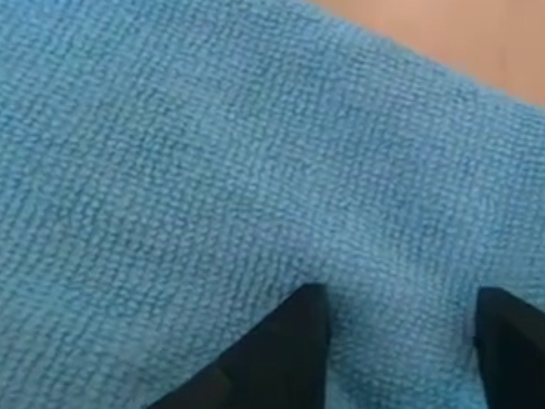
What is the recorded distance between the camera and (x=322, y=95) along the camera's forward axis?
129mm

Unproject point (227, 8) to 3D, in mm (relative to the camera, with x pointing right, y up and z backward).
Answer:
(-9, 43, -133)

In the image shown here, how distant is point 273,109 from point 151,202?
32mm

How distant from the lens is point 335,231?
0.117m

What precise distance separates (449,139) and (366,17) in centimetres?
4.1

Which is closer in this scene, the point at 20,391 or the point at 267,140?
the point at 20,391

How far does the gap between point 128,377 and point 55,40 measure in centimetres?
6.9

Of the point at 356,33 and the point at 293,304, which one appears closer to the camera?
the point at 293,304

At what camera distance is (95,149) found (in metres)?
0.118

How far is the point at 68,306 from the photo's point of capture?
107mm

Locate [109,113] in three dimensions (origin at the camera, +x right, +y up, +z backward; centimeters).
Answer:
(-3.2, 1.8, -12.1)

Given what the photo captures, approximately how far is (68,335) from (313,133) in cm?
6.1

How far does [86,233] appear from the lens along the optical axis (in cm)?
11.2

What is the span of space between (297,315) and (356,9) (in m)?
0.088

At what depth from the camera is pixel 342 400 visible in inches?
4.15

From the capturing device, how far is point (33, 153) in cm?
11.6

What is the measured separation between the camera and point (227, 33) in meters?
0.131

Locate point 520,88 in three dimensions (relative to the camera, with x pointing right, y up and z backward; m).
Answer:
(0.064, 0.030, -0.147)

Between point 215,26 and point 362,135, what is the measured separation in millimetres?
40

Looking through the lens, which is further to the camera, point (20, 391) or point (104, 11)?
point (104, 11)

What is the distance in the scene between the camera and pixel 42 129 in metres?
0.118
